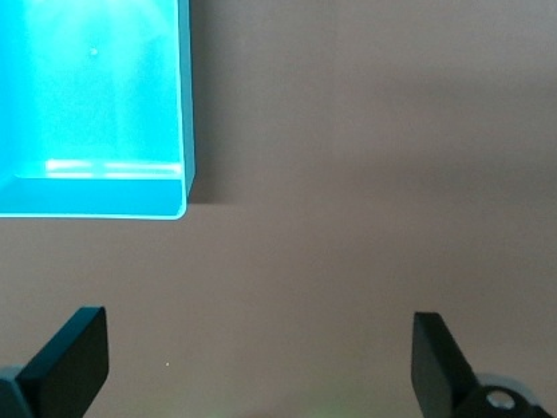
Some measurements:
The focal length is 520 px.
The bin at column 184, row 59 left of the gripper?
Yes.
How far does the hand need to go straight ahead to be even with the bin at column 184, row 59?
Approx. 38.4 centimeters.
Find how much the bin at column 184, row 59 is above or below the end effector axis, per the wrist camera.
Up: 11.7 centimeters.
